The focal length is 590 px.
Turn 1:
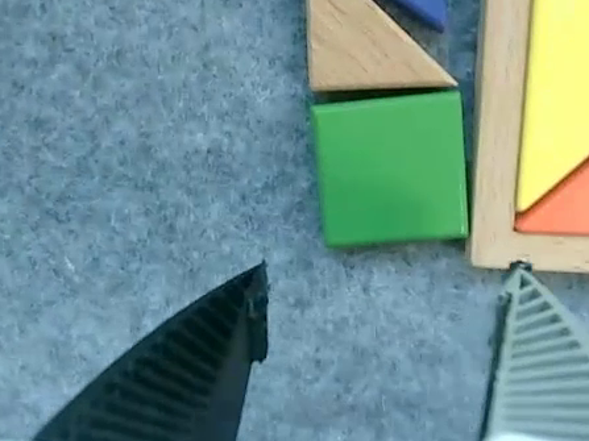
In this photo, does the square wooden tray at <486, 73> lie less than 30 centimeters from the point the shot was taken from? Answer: Yes
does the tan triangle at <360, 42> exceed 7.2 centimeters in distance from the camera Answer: Yes
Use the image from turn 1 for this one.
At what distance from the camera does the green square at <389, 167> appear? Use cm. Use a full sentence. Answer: The photo places the green square at <389, 167> at a depth of 14.2 centimeters.
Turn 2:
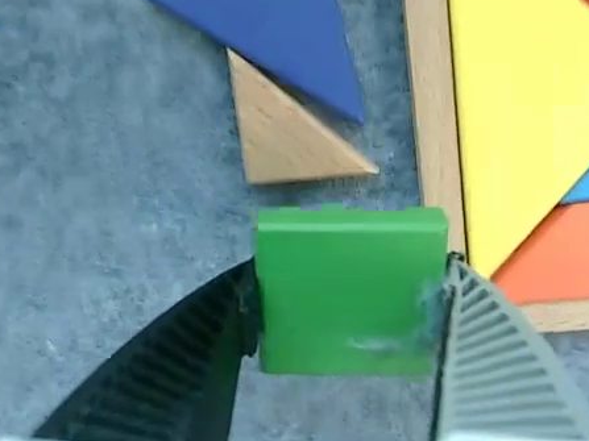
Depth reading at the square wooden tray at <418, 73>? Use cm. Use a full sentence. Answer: The square wooden tray at <418, 73> appears at a camera distance of 14.1 centimeters.
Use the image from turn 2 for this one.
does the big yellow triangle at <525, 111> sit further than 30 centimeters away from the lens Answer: No
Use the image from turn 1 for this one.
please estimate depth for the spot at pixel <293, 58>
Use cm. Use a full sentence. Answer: In camera coordinates, the spot at pixel <293, 58> has a depth of 14.7 centimeters.
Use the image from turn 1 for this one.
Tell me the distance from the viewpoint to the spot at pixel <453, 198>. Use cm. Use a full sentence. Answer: Measured from the camera, the spot at pixel <453, 198> is 14.2 centimeters away.
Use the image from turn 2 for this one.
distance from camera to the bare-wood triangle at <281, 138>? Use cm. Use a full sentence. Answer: From the lens, the bare-wood triangle at <281, 138> is about 14.8 centimeters away.
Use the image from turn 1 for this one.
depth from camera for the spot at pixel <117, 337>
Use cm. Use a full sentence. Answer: The photo places the spot at pixel <117, 337> at a depth of 16.9 centimeters.
